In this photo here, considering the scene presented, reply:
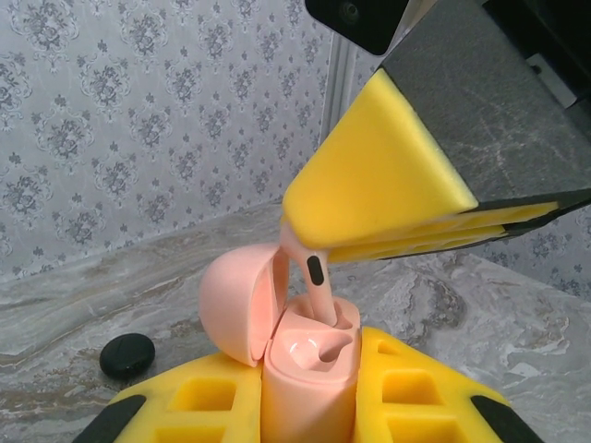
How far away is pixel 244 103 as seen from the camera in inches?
25.45

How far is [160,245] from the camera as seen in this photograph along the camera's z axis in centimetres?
56.2

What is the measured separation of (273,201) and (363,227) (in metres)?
0.705

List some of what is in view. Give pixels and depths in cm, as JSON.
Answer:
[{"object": "pink stemmed earbud", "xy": [311, 271], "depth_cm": 8.4}, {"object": "open salmon-pink round plastic case", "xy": [305, 368], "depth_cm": 8.0}]

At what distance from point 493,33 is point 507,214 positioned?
0.120 feet

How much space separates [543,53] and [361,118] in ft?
0.127

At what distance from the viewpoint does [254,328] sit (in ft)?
0.255

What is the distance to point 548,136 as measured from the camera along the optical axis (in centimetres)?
6.7

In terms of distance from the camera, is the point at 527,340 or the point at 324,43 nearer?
the point at 527,340

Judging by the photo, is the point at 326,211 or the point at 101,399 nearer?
the point at 326,211

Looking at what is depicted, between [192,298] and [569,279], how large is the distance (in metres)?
0.632

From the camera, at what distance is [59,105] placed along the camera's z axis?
17.09 inches

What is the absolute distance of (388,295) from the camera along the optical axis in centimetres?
50.8

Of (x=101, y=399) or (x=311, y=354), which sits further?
(x=101, y=399)

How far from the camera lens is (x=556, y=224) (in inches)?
24.43

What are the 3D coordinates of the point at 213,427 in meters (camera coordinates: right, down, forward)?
(-0.014, 0.035, 0.061)

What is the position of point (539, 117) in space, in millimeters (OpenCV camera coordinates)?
(46, -20, 68)

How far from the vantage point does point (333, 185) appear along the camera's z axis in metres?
0.076
